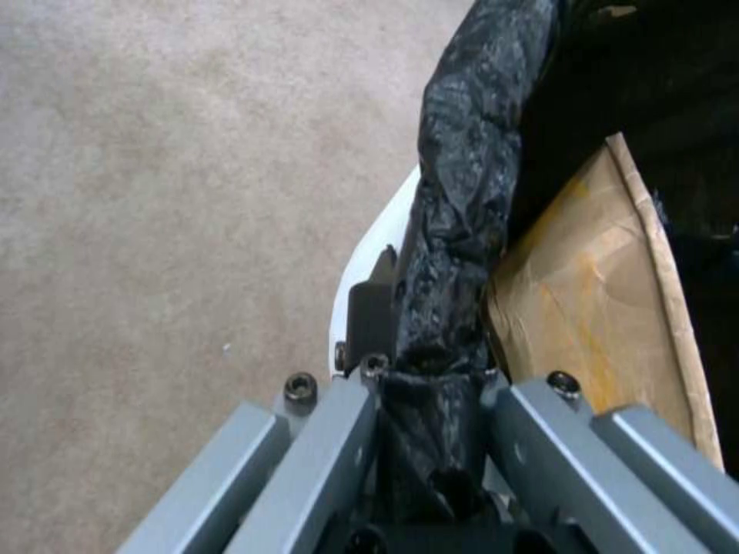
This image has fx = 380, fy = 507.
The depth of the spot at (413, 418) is 8.7 centimeters.
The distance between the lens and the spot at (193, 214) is 53.5 centimeters.
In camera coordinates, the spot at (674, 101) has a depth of 15.8 centimeters.
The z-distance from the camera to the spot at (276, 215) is 58.8 centimeters.
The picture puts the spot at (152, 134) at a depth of 56.2 centimeters.
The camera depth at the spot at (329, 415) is 8.4 centimeters.
